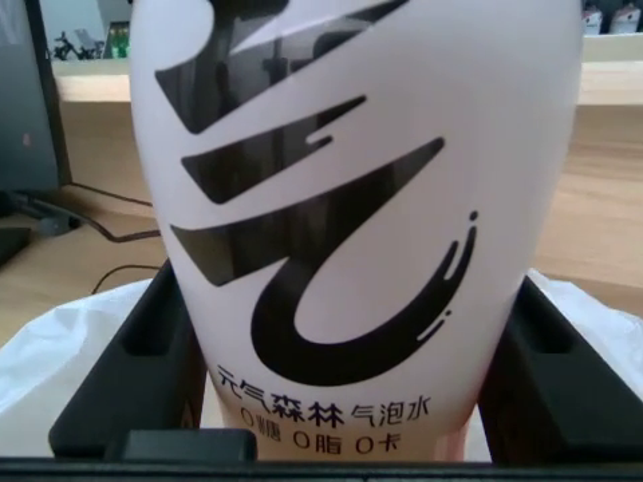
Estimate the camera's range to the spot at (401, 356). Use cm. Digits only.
7
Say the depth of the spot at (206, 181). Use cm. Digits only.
6
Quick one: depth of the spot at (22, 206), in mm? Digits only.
496
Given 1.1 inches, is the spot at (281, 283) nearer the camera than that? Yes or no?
no
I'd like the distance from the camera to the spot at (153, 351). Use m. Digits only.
0.08
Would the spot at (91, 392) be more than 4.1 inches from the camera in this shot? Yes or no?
no
